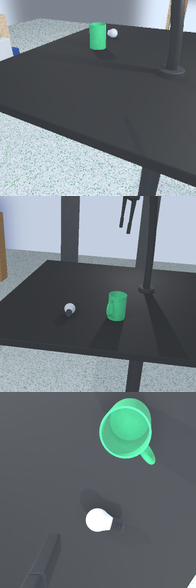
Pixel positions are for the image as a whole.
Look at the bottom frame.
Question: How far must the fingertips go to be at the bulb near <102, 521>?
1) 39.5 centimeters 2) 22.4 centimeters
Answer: 1)

